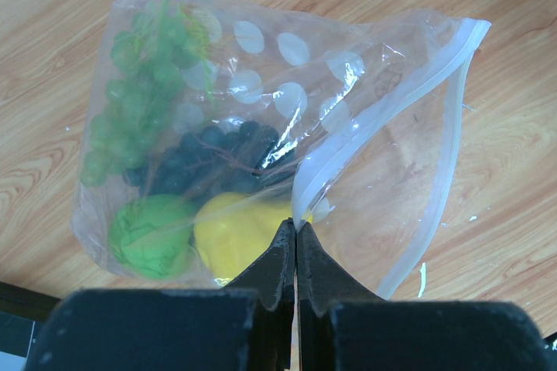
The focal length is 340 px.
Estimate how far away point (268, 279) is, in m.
0.083
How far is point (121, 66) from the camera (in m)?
0.275
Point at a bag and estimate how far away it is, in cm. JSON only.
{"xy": [274, 115], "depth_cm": 27.7}
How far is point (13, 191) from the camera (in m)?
0.300
